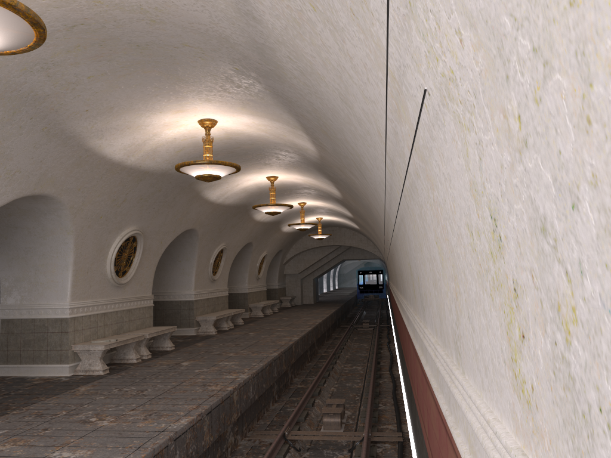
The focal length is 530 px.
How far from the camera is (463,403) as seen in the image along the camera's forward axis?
162 centimetres

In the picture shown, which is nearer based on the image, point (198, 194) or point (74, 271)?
point (74, 271)

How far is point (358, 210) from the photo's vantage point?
1354 centimetres

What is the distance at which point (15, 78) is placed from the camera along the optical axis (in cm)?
558

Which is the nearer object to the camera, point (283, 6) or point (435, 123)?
point (435, 123)

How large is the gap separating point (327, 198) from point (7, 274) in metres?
8.80

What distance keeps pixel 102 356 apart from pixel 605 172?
9676 millimetres

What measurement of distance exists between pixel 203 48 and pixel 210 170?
9.16 ft

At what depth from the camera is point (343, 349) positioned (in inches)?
722

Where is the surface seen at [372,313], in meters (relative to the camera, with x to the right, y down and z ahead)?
(4.55, 5.77, 35.88)

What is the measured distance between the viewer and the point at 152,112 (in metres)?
7.51

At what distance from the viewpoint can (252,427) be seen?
9.12 metres

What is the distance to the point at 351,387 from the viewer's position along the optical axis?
1270cm

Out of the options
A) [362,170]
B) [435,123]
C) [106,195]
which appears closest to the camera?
[435,123]

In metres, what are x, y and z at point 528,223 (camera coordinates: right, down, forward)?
(0.31, -0.01, 0.74)

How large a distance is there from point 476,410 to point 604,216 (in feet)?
3.47

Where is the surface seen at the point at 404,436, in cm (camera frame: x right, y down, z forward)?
(158, 330, 843)

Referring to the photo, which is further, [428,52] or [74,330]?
[74,330]

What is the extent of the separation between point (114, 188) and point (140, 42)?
424 cm

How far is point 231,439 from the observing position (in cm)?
790

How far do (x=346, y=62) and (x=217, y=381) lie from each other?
6.48m

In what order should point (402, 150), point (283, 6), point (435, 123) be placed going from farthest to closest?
1. point (283, 6)
2. point (402, 150)
3. point (435, 123)

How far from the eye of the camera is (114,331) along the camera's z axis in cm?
1051
